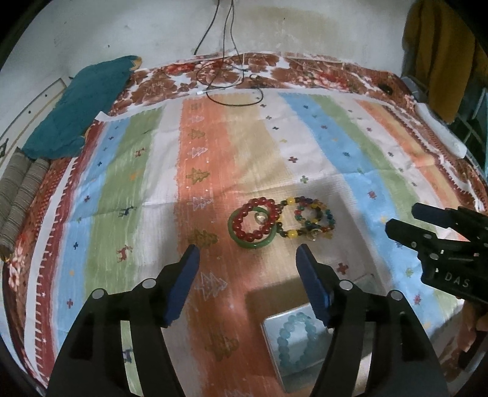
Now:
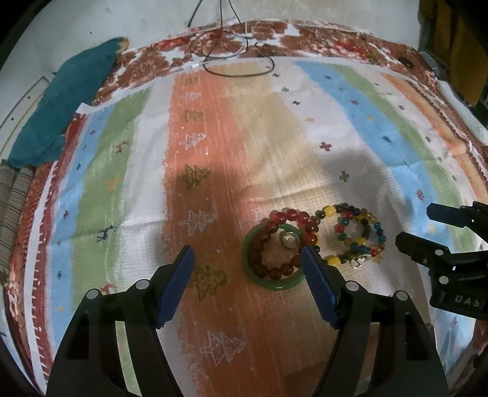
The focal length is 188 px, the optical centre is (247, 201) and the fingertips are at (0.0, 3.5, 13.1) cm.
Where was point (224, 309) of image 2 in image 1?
[213, 258]
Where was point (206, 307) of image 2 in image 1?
[201, 256]
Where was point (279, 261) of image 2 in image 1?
[253, 229]
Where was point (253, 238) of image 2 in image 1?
[236, 215]
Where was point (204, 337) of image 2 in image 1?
[198, 277]
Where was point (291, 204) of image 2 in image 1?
[263, 195]
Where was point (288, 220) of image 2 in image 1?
[260, 205]
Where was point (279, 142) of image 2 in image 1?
[259, 156]
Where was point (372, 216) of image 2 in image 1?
[322, 205]
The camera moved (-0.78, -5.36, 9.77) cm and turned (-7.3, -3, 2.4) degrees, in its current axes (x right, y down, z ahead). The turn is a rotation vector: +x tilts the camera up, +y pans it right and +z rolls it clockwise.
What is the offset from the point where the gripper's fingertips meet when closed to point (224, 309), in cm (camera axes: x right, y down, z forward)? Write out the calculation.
In image 1: (213, 258)
Lens distortion: too large to triangulate
Depth ≈ 15.5 cm
Right of the camera ≈ -2.2 cm
Down from the camera ≈ 10.1 cm
Offset = (right, down, depth) - fingertips = (-2.2, 10.1, 15.5) - (0.0, 3.5, 13.1) = (-2.2, 6.6, 2.4) cm
Is that point where the fingertips would close? no
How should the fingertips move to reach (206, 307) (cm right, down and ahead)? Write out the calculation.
In image 1: (201, 256)
Lens distortion: too large to triangulate
Depth ≈ 15.5 cm
Right of the camera ≈ -3.9 cm
Down from the camera ≈ 10.1 cm
Offset = (right, down, depth) - fingertips = (-3.9, 10.1, 15.5) - (0.0, 3.5, 13.1) = (-3.9, 6.6, 2.4) cm
Is that point where the fingertips would close? no
